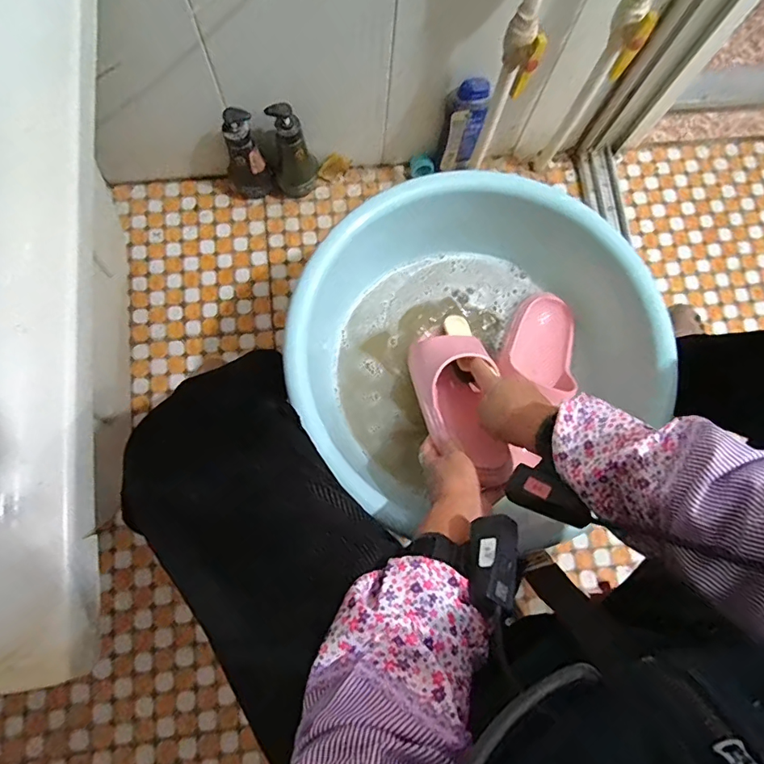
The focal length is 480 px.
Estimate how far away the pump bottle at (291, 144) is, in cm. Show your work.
Edge pixels: (285, 102), (301, 197)
True span: about 16.3 cm
Span in the image = sqrt((301 - 285)^2 + (197 - 102)^2) = 96 px
Distance = focal length * true span / span in the image = 480 * 16.3 / 96 = 81.5 cm
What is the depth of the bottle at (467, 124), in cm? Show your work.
Edge pixels: (472, 77), (456, 168)
True span: about 15.4 cm
Span in the image = sqrt((472 - 456)^2 + (168 - 77)^2) = 92 px
Distance = focal length * true span / span in the image = 480 * 15.4 / 92 = 80.3 cm
